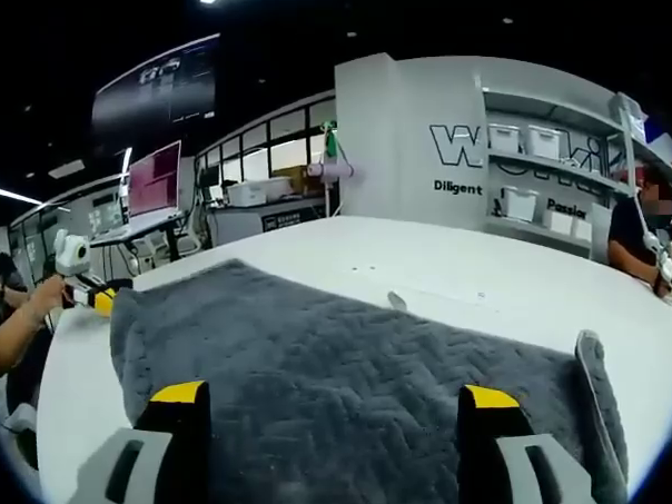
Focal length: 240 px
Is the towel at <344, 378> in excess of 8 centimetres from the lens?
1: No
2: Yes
2: Yes
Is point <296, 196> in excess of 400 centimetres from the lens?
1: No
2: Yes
1: No
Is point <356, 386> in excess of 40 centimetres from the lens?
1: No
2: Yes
1: No
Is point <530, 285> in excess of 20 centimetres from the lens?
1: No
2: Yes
2: Yes
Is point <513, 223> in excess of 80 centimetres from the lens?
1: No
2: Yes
2: Yes
